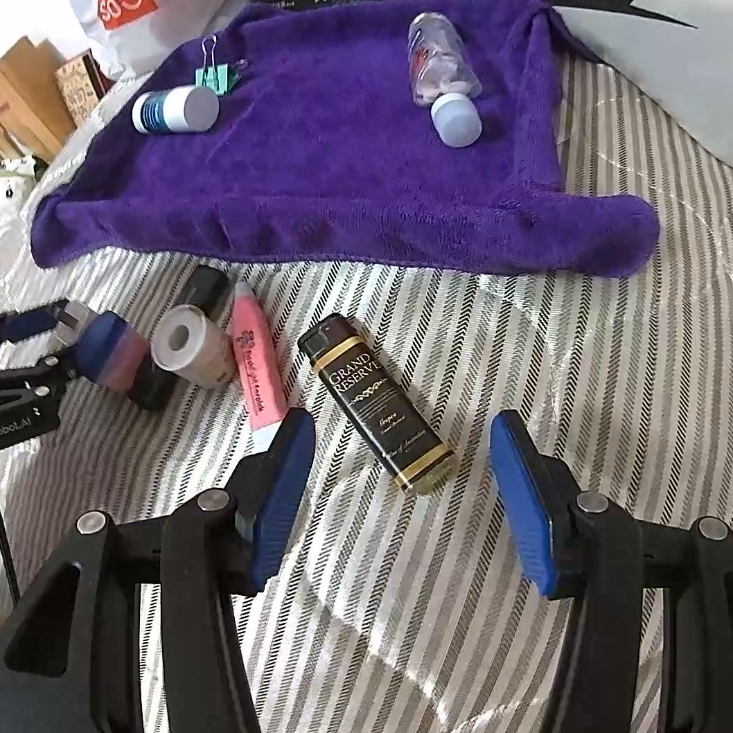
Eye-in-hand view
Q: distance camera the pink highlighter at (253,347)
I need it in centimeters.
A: ~17.4 cm.
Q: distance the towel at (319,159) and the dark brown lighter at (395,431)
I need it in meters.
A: ~0.159 m.
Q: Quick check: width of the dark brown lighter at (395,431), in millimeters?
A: ~22 mm.
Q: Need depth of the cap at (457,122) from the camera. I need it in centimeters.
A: ~19.8 cm.
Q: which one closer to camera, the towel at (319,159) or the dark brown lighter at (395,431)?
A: The dark brown lighter.
